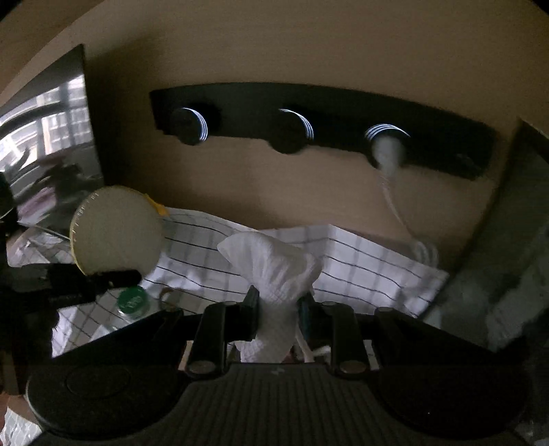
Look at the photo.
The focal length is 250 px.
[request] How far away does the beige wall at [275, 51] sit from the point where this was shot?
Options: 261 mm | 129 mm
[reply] 261 mm
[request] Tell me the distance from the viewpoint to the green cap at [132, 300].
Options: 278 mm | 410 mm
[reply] 410 mm
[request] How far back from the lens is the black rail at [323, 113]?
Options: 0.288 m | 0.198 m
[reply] 0.288 m
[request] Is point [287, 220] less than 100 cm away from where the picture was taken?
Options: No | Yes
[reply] Yes
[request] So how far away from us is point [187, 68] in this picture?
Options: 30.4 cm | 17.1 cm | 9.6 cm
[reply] 30.4 cm
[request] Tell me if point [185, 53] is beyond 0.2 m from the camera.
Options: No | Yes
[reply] Yes
